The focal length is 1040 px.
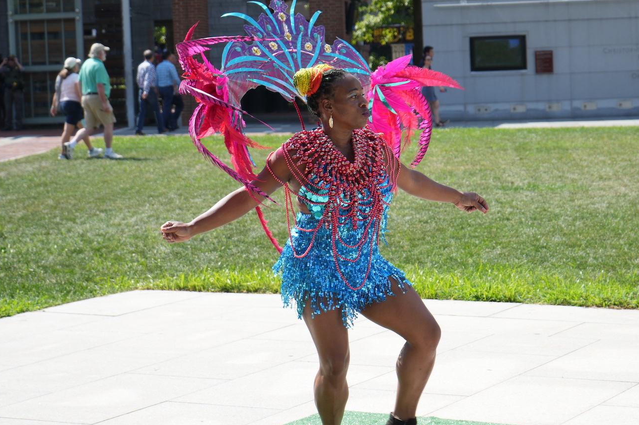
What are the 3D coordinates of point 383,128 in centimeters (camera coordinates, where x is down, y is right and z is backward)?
(-39, 30, -483)

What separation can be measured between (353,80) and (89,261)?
21.7ft

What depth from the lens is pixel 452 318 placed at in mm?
7331

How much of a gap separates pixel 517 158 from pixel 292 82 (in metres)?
11.5

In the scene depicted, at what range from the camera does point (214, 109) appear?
4592mm

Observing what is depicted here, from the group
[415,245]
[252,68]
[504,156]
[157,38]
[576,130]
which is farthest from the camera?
[157,38]

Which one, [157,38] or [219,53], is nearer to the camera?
[219,53]

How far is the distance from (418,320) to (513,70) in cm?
2217

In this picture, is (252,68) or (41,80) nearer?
(252,68)

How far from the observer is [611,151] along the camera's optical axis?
1649cm

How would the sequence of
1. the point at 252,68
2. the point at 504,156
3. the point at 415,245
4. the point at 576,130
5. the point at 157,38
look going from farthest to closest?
the point at 157,38
the point at 576,130
the point at 504,156
the point at 415,245
the point at 252,68

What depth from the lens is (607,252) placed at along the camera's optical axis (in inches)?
370

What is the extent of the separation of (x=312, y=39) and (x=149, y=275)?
5165 mm

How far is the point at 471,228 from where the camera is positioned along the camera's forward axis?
10.9 metres

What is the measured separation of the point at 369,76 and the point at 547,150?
12791 mm

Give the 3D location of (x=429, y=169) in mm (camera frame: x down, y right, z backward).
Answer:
(-634, 1611, -15190)

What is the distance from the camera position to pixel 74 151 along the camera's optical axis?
20133 mm

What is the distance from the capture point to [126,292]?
900cm

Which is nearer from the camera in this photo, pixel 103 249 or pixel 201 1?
pixel 103 249

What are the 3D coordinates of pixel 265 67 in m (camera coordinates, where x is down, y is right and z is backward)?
(-0.69, -0.26, -4.93)

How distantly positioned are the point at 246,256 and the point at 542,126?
43.7 feet

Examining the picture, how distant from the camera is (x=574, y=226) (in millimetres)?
10593

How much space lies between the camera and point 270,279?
896cm
